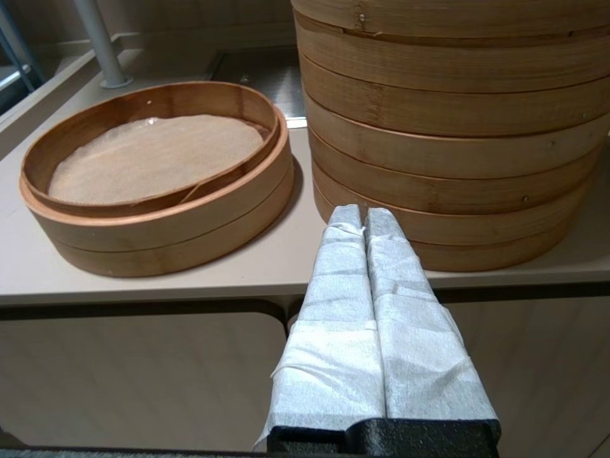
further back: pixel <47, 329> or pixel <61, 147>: Pixel <61, 147>.
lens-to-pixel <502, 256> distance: 338 millimeters.
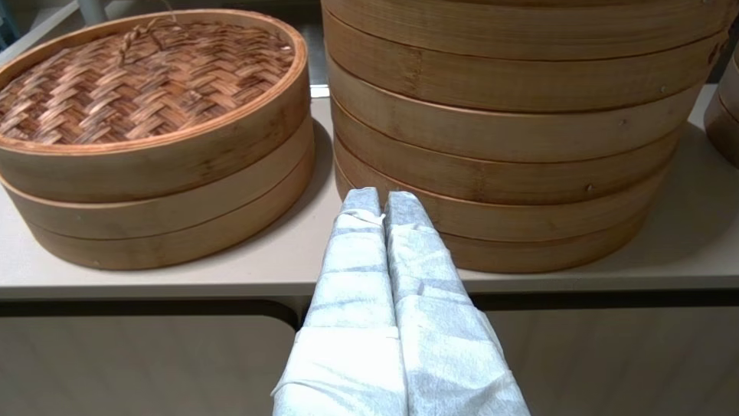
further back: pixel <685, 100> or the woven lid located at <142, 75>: The woven lid located at <142, 75>.
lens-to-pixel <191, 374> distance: 426 millimeters.
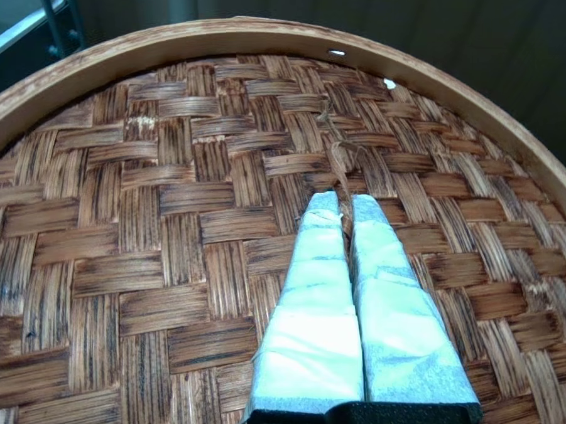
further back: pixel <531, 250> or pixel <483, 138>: Pixel <483, 138>.
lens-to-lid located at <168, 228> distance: 138 millimeters.
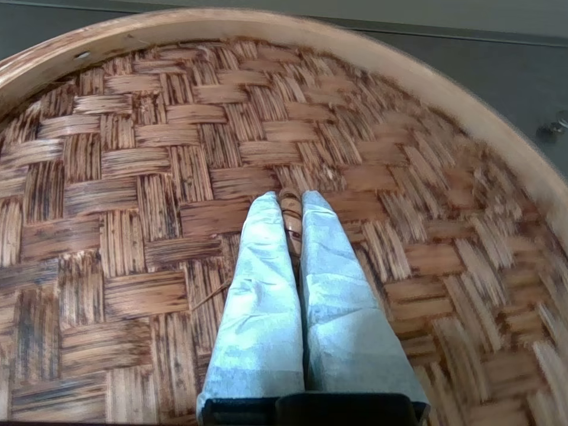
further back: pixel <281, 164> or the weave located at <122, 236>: Pixel <281, 164>.
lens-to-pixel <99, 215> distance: 135 millimeters.
